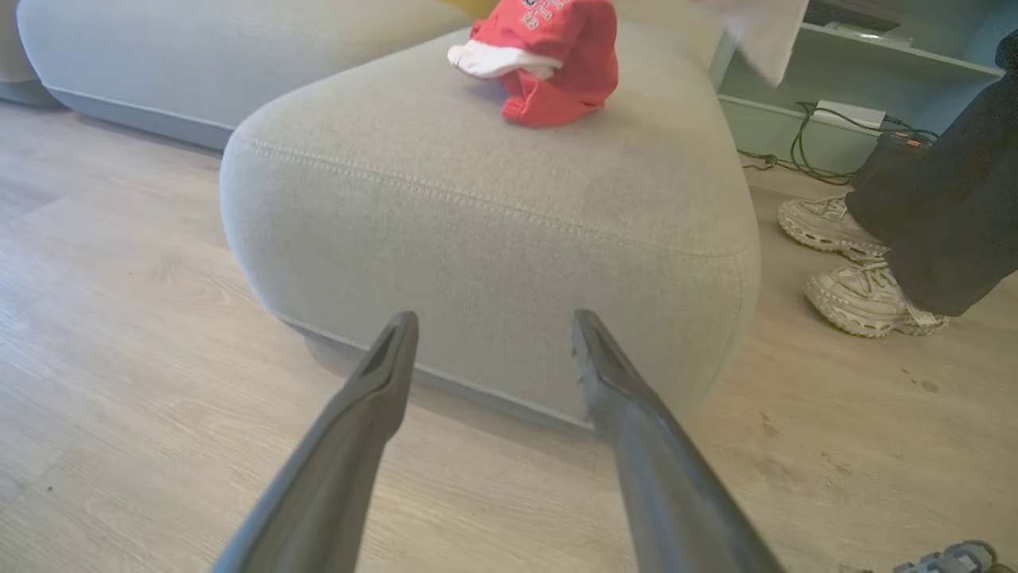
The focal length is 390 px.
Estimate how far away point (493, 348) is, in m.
0.394
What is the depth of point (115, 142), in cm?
101.0
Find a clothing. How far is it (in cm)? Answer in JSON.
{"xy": [557, 30], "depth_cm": 33.0}
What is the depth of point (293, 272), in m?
0.430
